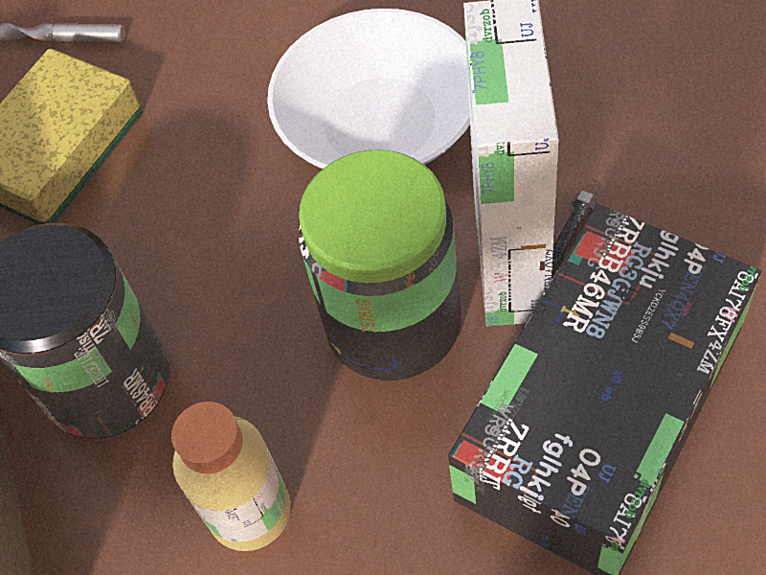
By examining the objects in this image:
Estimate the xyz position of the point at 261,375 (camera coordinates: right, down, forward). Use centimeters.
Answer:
(-6.8, 4.9, 64.2)

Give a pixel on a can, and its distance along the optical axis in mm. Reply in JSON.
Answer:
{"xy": [78, 332], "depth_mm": 542}

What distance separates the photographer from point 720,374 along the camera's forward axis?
61.4 cm

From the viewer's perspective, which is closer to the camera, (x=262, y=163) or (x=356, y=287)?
(x=356, y=287)

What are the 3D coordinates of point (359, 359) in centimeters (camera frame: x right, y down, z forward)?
(-1.3, 3.9, 61.2)

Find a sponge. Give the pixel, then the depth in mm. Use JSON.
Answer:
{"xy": [59, 133], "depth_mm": 704}

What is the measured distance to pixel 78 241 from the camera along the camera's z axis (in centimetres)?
56.5

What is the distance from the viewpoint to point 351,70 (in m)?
0.74

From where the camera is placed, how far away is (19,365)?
55.5 centimetres

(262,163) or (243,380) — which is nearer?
(243,380)

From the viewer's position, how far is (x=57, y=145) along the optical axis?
699 mm

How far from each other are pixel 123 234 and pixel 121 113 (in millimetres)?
83

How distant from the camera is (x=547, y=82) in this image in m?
0.52

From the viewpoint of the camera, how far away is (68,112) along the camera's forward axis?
0.71 meters

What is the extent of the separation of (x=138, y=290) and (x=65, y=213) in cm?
8.0

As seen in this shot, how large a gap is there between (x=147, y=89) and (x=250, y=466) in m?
0.33

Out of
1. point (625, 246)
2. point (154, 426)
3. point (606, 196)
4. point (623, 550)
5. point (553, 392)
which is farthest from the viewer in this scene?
point (606, 196)

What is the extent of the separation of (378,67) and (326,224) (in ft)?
0.74

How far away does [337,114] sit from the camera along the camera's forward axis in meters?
0.73
